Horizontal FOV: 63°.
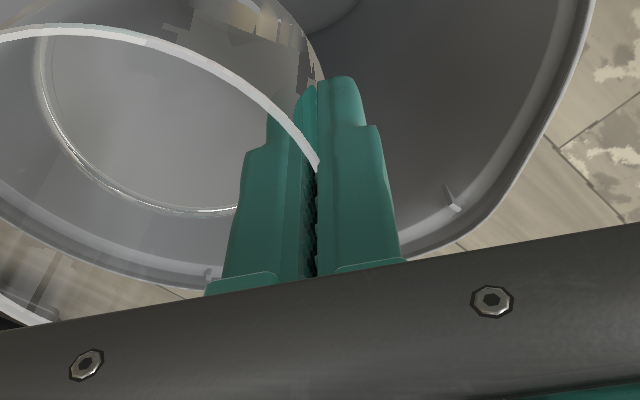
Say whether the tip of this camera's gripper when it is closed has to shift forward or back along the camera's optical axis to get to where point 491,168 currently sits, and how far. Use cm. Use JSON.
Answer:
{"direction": "forward", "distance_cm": 9.3}

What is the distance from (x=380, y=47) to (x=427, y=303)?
1.109 ft

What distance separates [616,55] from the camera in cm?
47.6

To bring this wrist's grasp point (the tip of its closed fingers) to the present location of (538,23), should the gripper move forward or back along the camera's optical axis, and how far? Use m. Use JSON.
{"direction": "forward", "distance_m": 0.063}

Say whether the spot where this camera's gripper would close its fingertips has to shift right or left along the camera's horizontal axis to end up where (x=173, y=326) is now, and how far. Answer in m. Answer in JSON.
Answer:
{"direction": "left", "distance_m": 0.019}

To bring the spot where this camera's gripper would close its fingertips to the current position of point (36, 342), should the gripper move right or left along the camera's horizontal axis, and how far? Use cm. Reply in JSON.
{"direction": "left", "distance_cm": 3.9}

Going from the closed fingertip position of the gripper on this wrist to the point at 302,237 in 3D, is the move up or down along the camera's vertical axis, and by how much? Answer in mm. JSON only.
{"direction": "down", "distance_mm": 32}

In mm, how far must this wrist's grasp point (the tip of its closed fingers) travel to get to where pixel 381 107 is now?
194

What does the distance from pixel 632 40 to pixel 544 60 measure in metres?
0.33

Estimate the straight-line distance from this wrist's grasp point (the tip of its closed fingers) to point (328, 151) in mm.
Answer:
38

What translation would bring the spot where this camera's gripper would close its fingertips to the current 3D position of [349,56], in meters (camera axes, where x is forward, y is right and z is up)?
(0.250, 0.023, 0.085)

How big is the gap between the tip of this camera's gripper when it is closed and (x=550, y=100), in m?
0.12

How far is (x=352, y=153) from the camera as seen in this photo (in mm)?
111

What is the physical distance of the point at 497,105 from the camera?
0.794 feet

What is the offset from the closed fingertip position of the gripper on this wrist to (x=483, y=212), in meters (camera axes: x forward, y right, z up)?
(0.101, 0.079, -0.031)

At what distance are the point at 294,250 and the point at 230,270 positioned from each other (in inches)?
0.46

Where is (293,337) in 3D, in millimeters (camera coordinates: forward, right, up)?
(62, -3, -16)

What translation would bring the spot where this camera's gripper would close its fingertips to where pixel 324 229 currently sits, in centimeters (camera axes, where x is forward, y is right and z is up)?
(-5.5, 0.1, -3.1)

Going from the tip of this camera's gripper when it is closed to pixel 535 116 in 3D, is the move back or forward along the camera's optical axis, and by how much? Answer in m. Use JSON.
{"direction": "forward", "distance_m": 0.074}

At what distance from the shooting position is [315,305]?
65 millimetres
